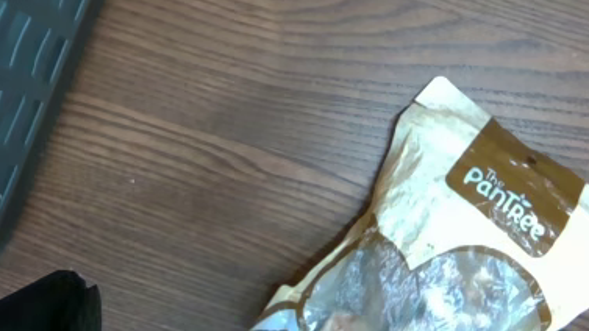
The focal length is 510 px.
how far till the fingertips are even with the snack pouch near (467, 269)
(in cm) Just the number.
14.8
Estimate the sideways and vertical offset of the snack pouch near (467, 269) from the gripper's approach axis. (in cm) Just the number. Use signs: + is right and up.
(+7.4, -12.7)
